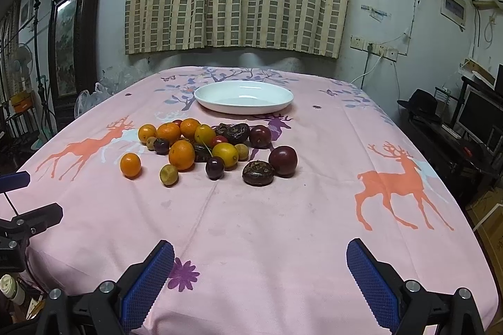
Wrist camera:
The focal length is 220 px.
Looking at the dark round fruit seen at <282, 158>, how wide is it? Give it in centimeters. 3.8
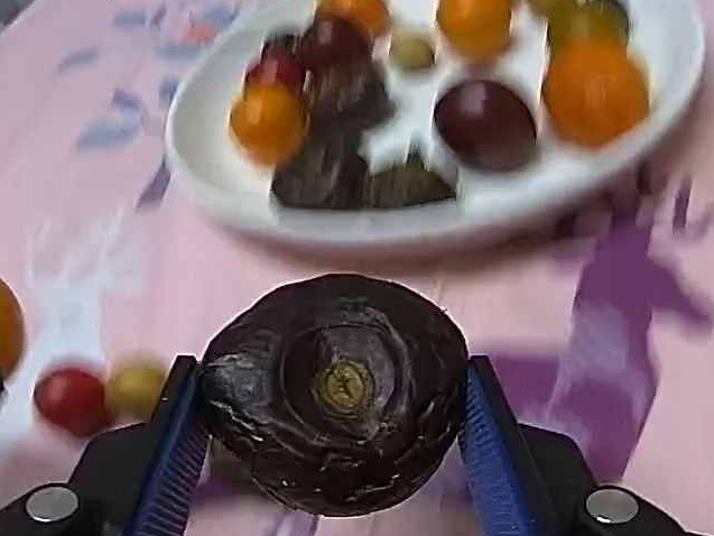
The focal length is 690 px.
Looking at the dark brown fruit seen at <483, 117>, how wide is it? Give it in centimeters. 3.9
